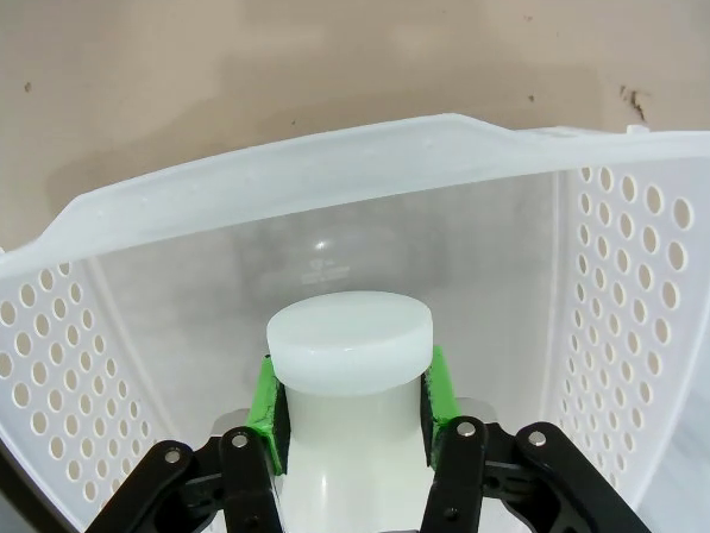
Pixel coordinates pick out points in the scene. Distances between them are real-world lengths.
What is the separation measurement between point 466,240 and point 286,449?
0.096 m

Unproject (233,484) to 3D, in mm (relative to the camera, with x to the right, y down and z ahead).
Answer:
(-27, 49, 86)

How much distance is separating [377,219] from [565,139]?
3.43 inches

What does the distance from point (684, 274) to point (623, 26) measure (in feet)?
0.331

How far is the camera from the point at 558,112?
0.138m

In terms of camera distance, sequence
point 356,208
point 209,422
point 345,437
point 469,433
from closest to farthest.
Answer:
1. point 469,433
2. point 345,437
3. point 356,208
4. point 209,422

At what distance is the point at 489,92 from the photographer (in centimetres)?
13.5

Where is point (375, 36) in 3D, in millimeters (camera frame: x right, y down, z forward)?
(7, -75, 126)

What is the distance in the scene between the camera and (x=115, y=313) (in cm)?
15.9

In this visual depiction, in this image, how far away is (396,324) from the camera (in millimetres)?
127

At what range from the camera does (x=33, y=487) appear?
8.48 inches

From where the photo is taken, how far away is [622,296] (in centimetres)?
12.3

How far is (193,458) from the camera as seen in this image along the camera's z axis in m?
0.095

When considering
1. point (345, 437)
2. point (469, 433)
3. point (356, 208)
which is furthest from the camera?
point (356, 208)

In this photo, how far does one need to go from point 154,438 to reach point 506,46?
21.9 cm

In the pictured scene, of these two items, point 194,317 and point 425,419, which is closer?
point 425,419

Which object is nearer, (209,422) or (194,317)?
(194,317)

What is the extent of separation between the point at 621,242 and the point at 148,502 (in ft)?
0.491

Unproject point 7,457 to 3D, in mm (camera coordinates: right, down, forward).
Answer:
(-237, 128, 202)

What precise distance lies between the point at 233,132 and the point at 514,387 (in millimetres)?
162

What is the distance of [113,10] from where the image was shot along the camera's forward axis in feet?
0.373

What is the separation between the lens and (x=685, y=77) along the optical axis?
131mm

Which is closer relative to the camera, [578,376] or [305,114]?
[305,114]
